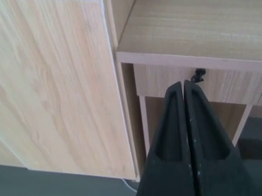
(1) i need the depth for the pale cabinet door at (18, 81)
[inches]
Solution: Roughly 23 in from the viewpoint.
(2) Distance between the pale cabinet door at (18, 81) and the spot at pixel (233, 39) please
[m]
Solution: roughly 0.49 m
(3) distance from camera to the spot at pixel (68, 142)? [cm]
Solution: Maybe 76 cm.
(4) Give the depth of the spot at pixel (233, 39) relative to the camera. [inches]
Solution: I'd estimate 19 in.
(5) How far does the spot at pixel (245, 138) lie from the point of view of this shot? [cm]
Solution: I'd say 106 cm.
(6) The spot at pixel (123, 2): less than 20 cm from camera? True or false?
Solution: False.
